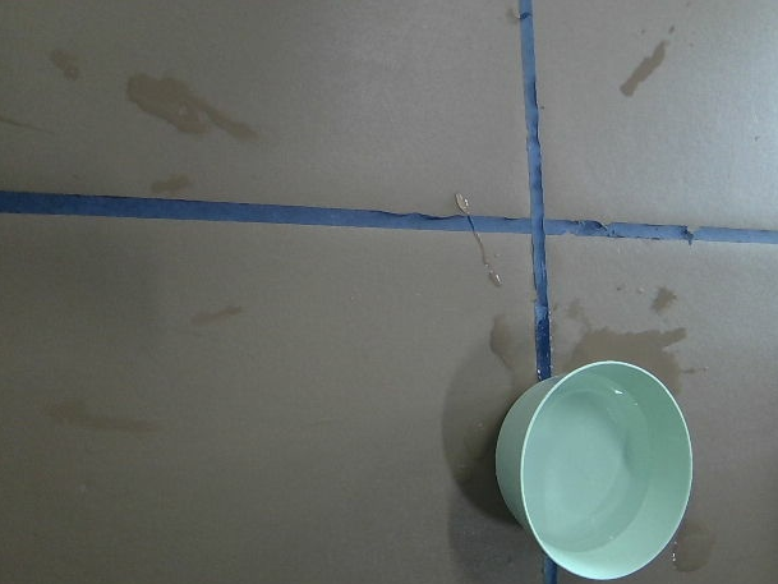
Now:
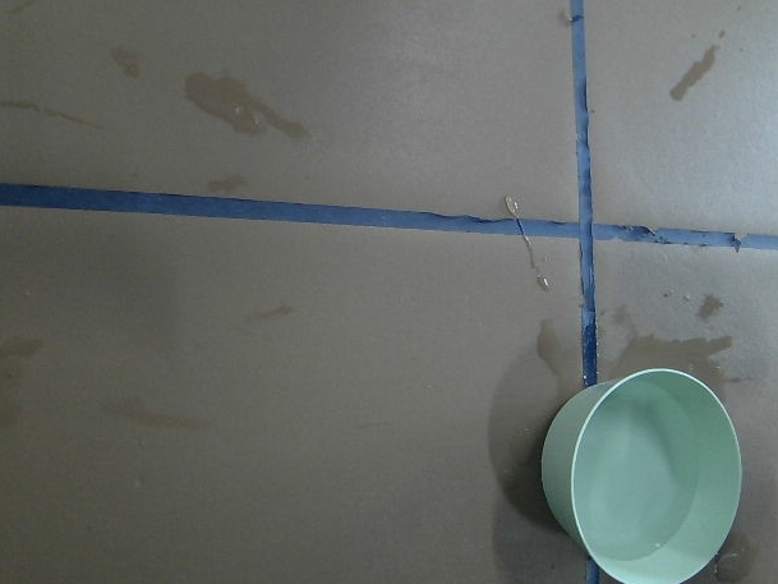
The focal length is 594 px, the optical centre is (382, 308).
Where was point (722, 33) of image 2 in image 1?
[672, 29]
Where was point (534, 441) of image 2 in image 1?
[488, 436]
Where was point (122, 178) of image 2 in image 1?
[62, 180]
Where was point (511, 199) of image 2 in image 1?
[461, 196]
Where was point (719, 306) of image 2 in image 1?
[673, 298]
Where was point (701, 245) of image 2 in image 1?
[654, 239]
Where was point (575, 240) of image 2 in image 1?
[527, 236]
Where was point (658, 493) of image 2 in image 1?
[613, 485]
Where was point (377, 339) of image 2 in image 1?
[328, 337]
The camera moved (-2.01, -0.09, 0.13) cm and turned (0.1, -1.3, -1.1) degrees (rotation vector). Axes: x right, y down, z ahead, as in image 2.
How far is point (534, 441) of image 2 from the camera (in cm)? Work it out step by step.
Match in image 1: (488, 436)
Lens distortion: small
Corrected for the turn = (488, 436) rotated by (-0.1, 1.3, 1.1) degrees = (500, 440)
Parallax in x = 500 - 534 = -34 px
Pixels from centre = 500 - 382 = 118 px
Depth = (focal length × move right - pixels from centre × move ahead) / parallax = (594 × (-2.01) - 118 × 0.13) / (-34) = (-1193.94 - 15.34) / (-34) = -1209.28 / (-34) = 35.6 cm
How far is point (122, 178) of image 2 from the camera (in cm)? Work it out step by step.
Match in image 1: (62, 180)
Lens distortion: small
Corrected for the turn = (62, 180) rotated by (-0.1, 1.3, 1.1) degrees = (82, 177)
Parallax in x = 82 - 122 = -40 px
Pixels from centre = 82 - 382 = -300 px
Depth = (focal length × move right - pixels from centre × move ahead) / parallax = (594 × (-2.01) - (-300) × 0.13) / (-40) = (-1193.94 - (-39)) / (-40) = -1154.94 / (-40) = 28.9 cm
